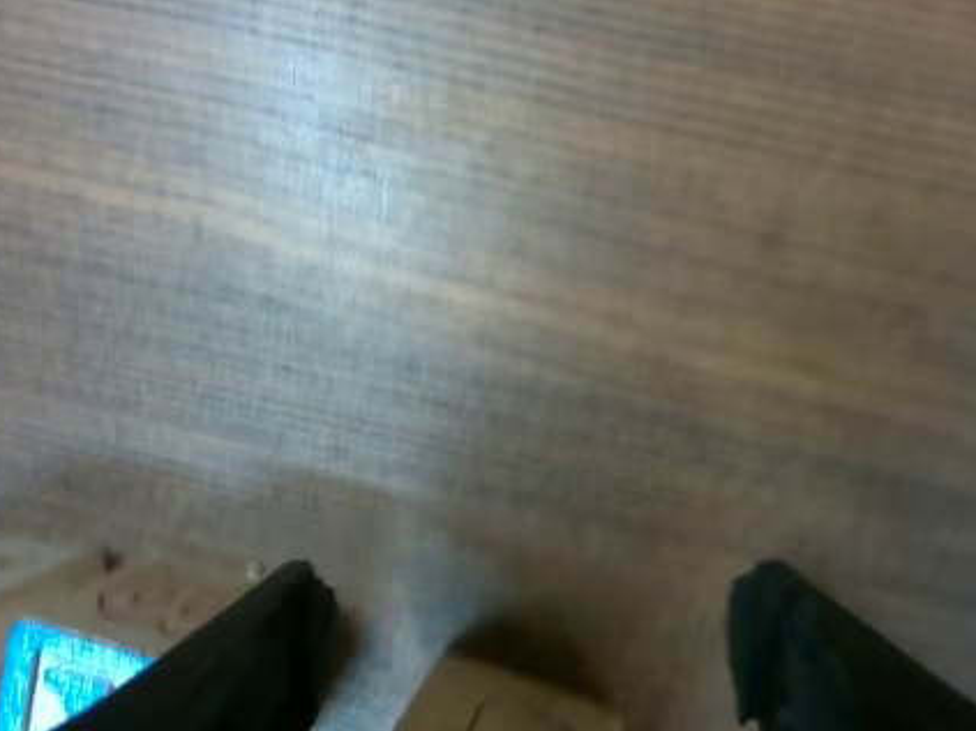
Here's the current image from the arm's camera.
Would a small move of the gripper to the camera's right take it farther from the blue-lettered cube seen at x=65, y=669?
Yes.
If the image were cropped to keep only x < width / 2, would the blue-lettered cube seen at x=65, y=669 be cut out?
No.
